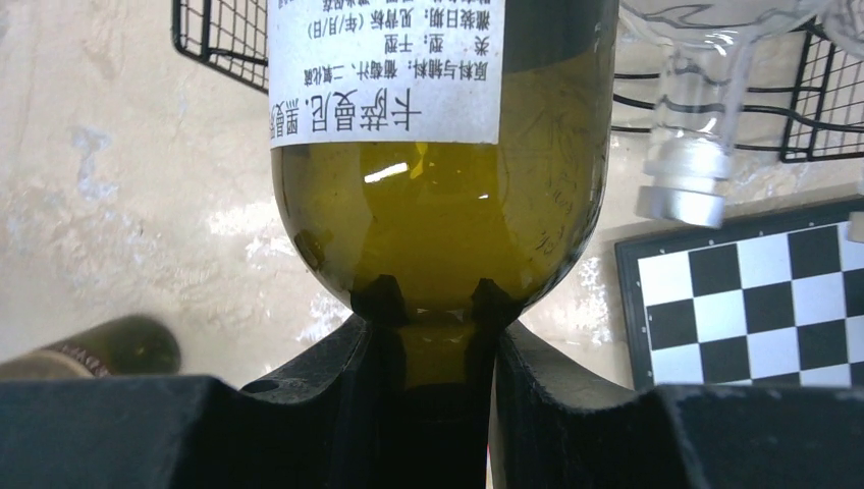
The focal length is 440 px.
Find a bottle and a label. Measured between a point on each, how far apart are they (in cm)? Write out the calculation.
Bottle: pixel (439, 163), depth ≈ 7.7 cm
Label: pixel (385, 65), depth ≈ 7.2 cm
Offset across the image ≈ 1.8 cm
Depth offset = 7.7 - 7.2 = 0.5 cm
Distance = √(offset across the image² + depth offset²) = √(1.8² + 0.5²) = 1.9 cm
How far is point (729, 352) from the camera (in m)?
0.33
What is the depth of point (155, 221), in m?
0.35
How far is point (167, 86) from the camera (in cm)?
33.7
